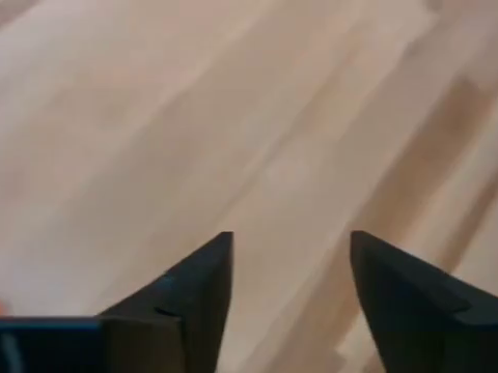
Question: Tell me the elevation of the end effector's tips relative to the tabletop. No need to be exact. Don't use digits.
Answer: nine centimetres

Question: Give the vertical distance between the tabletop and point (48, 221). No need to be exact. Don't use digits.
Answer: zero centimetres

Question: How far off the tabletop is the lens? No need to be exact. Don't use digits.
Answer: twenty centimetres

